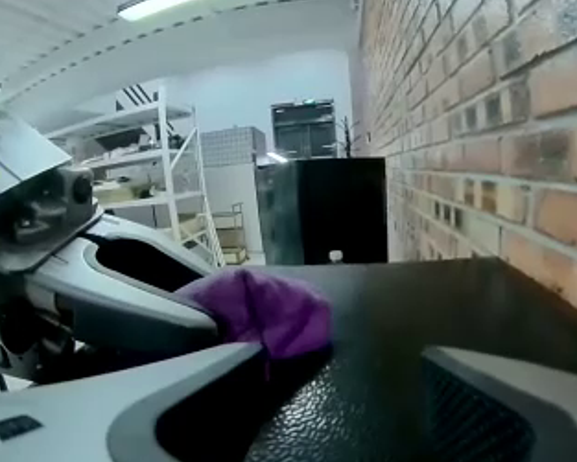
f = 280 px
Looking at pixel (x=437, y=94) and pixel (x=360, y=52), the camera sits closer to pixel (x=437, y=94).
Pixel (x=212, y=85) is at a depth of 3.87 meters.
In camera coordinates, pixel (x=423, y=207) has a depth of 0.73 meters.
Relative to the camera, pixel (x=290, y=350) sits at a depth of 0.17 meters.
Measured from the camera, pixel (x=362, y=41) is 2.10 meters away.
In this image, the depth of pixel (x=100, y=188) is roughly 2.55 meters.
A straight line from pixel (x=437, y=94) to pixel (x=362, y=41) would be 2.16 meters long.
